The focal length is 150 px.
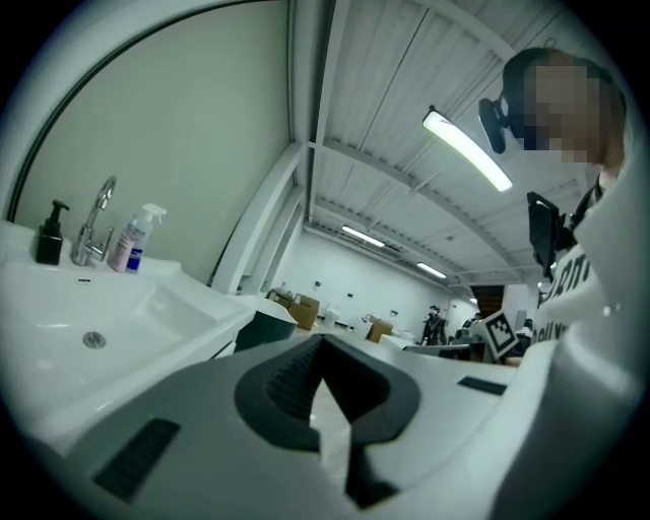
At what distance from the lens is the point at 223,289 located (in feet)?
4.570

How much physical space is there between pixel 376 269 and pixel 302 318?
241.7 cm

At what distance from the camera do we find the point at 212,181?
873mm

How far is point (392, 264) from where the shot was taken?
4071 mm

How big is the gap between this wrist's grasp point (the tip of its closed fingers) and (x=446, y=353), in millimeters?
197

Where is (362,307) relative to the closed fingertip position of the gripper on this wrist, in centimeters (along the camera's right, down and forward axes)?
(109.5, 121.2, 396.3)

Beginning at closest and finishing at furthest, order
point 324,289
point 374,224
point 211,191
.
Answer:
point 211,191, point 374,224, point 324,289

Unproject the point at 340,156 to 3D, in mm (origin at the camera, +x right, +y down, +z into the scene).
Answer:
(254, -1438, 1854)

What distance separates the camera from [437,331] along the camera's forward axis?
3561 millimetres

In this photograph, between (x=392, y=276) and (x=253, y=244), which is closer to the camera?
(x=253, y=244)

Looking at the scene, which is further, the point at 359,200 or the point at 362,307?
the point at 362,307

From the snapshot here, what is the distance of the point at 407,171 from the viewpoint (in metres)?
1.838

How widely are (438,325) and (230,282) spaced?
508.5 centimetres

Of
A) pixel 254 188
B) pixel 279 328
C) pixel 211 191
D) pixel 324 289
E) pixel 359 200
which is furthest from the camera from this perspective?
pixel 324 289

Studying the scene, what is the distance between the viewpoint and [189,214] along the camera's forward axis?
31.72 inches

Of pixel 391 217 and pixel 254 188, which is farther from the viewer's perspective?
pixel 391 217

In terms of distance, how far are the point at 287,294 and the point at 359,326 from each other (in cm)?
229.0

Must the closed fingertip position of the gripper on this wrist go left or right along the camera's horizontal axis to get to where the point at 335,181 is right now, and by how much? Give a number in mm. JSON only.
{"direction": "right", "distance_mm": 244}

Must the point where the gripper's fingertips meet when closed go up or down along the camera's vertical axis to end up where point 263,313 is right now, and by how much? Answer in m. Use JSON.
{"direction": "down", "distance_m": 0.325}

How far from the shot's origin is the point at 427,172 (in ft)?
5.567

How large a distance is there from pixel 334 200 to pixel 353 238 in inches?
47.46

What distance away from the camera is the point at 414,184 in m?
1.896

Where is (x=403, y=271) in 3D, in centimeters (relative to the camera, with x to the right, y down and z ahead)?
(236.9, 29.3, 414.5)

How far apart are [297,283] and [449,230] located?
12.244 feet

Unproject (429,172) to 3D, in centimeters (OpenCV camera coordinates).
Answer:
(146.8, -123.3, 168.0)

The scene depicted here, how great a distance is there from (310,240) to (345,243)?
0.976 meters

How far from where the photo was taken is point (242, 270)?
5.204ft
